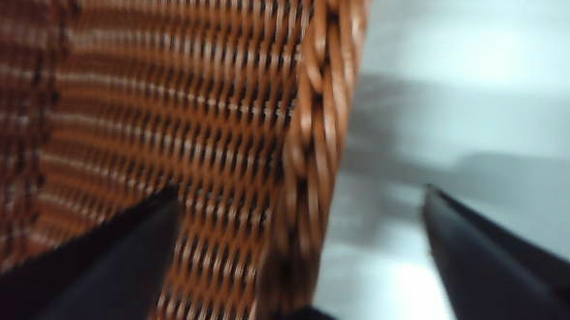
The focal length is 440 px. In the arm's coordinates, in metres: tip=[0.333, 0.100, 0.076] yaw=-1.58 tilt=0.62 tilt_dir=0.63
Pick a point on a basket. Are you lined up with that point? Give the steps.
Basket: pixel (207, 76)
Going straight down, the gripper lands at: (305, 217)
Gap right in the image ~ -0.067 m
Gap up in the image ~ 0.053 m
Image right, in the arm's axes = (cos(yaw), sin(yaw)) = (cos(-1.58), sin(-1.58)) = (-0.009, -1.000)
Image up, in the arm's axes = (-sin(yaw), cos(yaw)) = (1.000, -0.009)
Move = gap right * image right + gap up * image up = -0.067 * (-0.009, -1.000) + 0.053 * (1.000, -0.009) = (0.054, 0.067) m
Target = tip + move = (0.333, 0.100) + (0.054, 0.067) = (0.387, 0.167) m
Distance to move = sqrt(0.054**2 + 0.067**2) = 0.086 m
Lined up (within 0.02 m)? 0.086 >= 0.02, so no
